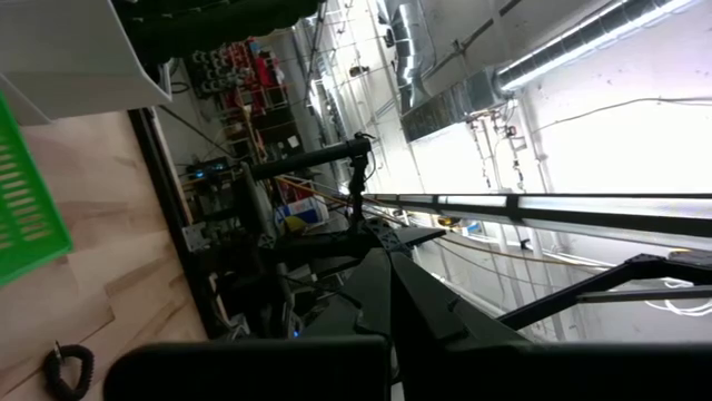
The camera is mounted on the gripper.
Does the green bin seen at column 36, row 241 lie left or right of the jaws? Left
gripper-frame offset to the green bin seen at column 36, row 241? Left: 26.5 centimetres; down: 6.8 centimetres; forward: 15.6 centimetres
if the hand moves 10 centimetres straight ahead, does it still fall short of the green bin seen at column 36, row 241 Yes
